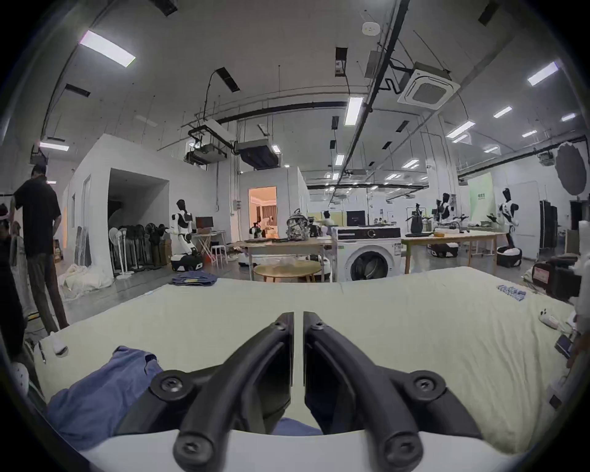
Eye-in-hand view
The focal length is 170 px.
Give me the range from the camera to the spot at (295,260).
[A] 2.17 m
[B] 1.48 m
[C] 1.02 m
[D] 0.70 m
A
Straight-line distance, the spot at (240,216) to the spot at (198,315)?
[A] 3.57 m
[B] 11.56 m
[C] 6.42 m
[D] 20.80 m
C
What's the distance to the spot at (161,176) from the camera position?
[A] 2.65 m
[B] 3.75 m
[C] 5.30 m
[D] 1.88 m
B
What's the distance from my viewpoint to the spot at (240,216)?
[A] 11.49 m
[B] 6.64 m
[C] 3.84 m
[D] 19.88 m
B
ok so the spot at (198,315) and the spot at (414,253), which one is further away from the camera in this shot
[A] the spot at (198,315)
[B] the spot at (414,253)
B
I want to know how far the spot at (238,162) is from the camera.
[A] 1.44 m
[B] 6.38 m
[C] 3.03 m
B
